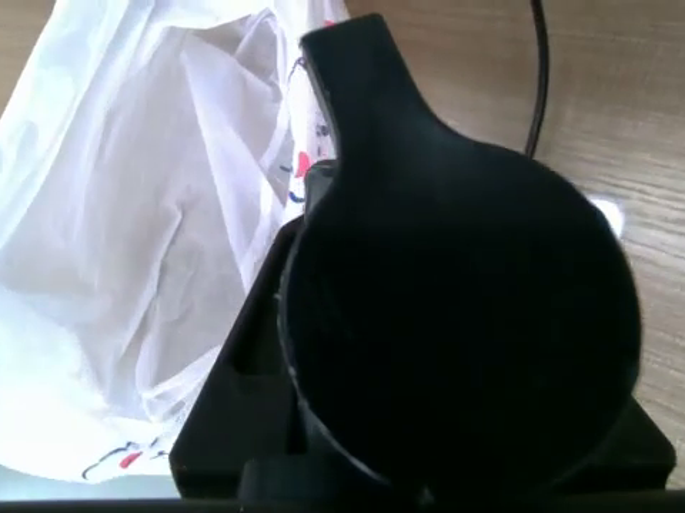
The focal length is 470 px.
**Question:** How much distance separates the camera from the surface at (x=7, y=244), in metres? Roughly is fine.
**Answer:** The surface at (x=7, y=244) sits about 0.28 m away.

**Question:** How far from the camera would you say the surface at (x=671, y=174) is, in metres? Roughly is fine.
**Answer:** Depth: 0.21 m.

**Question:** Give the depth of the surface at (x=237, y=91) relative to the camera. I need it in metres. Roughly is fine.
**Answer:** About 0.31 m from the camera.

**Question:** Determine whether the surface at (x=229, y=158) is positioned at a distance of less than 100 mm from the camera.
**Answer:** nope

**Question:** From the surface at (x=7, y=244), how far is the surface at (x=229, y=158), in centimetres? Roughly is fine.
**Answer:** approx 14 cm

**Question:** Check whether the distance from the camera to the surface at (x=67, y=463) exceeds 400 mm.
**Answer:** nope

